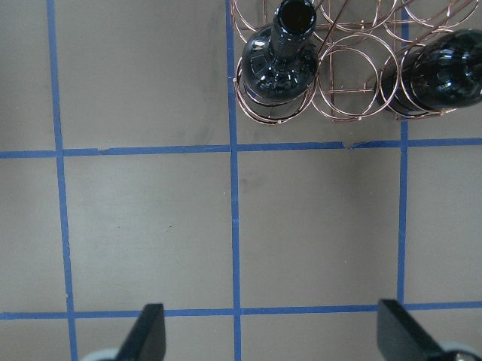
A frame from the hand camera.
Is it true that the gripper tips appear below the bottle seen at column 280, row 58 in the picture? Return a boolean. True
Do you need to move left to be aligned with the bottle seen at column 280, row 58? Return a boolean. False
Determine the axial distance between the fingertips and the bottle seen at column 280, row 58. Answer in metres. Approx. 0.139 m
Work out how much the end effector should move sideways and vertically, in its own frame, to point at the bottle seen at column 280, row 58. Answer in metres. Right by 0.018 m; up by 0.147 m
